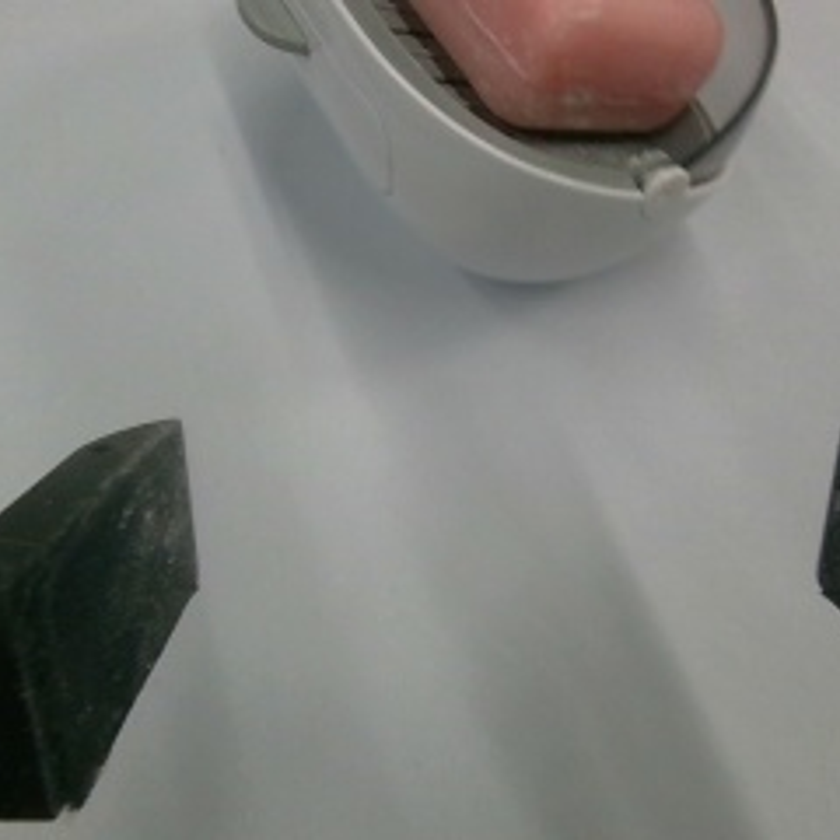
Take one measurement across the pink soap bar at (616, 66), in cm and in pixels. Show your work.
True span ≈ 4.8 cm
Edges: (460, 66), (715, 66)
Span in the image = 715 - 460 = 255 px
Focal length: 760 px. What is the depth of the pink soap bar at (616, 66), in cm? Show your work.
Depth = focal length · true span / span in the image = 760 · 4.8 / 255 = 14.3 cm
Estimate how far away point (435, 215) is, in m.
0.145
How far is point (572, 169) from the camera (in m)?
0.132
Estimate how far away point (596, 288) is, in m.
0.182
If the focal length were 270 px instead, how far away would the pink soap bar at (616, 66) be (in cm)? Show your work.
Depth = focal length · true span / span in the image = 270 · 4.8 / 255 = 5.1 cm
